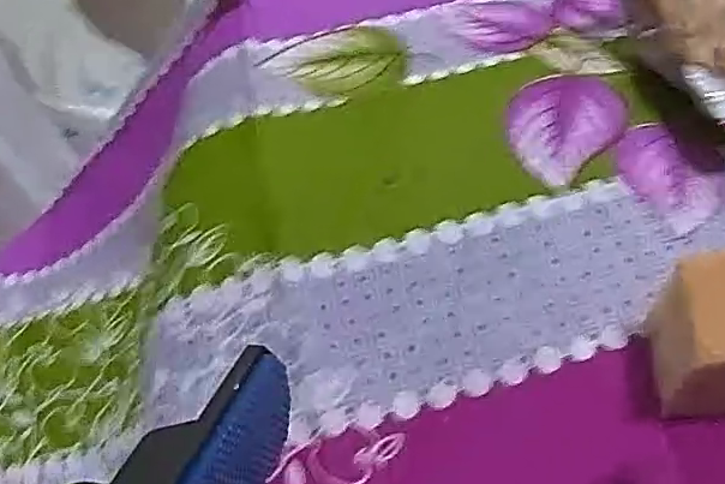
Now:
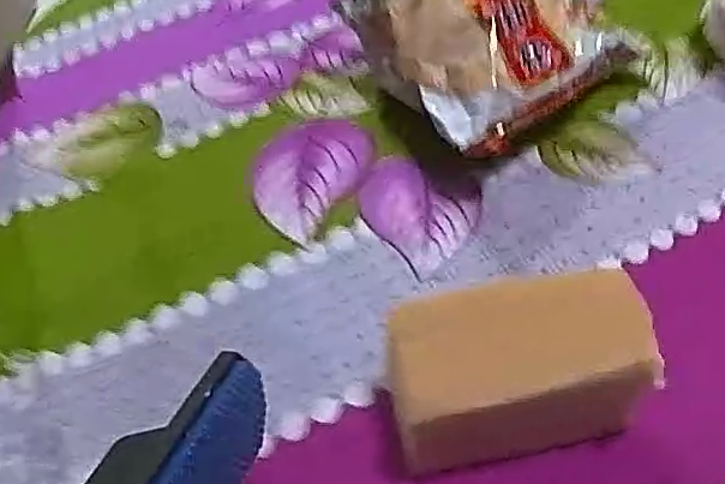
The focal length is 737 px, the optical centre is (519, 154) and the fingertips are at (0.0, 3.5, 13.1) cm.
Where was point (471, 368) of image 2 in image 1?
out of view
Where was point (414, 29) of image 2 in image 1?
[683, 7]
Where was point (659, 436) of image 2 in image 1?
out of view
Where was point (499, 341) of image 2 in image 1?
out of view
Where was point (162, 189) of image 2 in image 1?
[409, 116]
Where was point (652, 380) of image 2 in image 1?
out of view
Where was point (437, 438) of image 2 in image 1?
[699, 384]
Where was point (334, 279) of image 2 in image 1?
[589, 227]
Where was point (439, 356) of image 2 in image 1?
[718, 308]
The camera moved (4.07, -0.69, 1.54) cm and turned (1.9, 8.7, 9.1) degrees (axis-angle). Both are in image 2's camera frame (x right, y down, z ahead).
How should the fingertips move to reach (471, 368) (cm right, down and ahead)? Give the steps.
Same point in image 1: out of view, so can't triangulate
Depth ≈ 13.6 cm
Right of the camera ≈ -0.9 cm
Down from the camera ≈ 4.1 cm
Offset = (right, down, depth) − fingertips = (-0.9, 4.1, 13.6) − (0.0, 3.5, 13.1) = (-0.9, 0.6, 0.5) cm
Between the fingers? yes
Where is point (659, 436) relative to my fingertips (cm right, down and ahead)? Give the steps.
Same point in image 1: out of view, so can't triangulate
Depth ≈ 15.4 cm
Right of the camera ≈ 3.1 cm
Down from the camera ≈ 6.3 cm
Offset = (right, down, depth) − fingertips = (3.1, 6.3, 15.4) − (0.0, 3.5, 13.1) = (3.1, 2.8, 2.3) cm
Between the fingers? no
